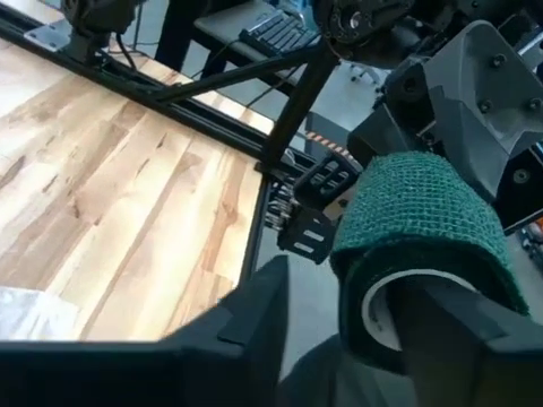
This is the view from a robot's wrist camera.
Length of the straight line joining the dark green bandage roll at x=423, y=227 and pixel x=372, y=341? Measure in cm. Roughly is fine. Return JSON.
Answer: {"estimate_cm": 4}
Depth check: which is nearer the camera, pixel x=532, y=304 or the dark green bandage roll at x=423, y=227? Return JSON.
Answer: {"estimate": "dark green bandage roll at x=423, y=227"}
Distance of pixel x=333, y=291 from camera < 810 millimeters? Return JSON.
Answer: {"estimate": false}
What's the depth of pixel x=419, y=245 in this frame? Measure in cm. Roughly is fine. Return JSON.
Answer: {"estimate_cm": 9}
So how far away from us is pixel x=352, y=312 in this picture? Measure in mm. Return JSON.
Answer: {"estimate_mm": 97}
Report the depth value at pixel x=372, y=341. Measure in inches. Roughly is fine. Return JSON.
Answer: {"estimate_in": 4}
